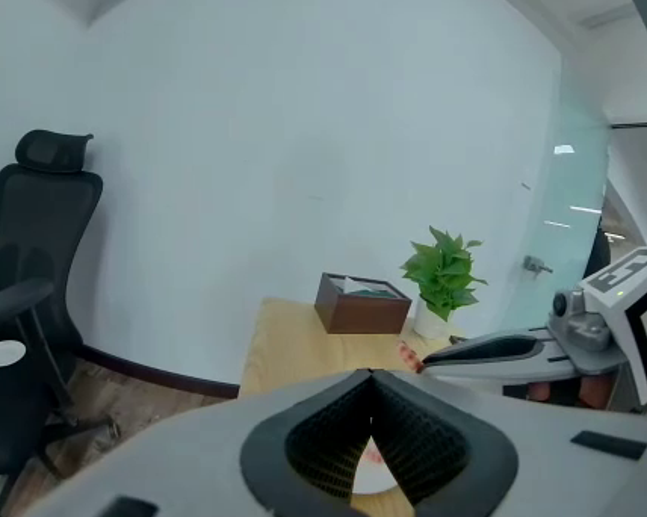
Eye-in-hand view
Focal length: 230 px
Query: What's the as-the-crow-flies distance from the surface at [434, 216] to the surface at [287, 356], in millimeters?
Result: about 830 millimeters
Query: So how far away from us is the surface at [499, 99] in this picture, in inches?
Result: about 30.5 inches
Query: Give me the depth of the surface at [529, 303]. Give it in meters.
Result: about 1.012 meters
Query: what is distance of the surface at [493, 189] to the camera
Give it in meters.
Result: about 0.896 meters
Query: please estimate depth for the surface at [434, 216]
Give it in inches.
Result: about 35.6 inches
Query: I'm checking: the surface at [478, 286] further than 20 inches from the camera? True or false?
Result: true
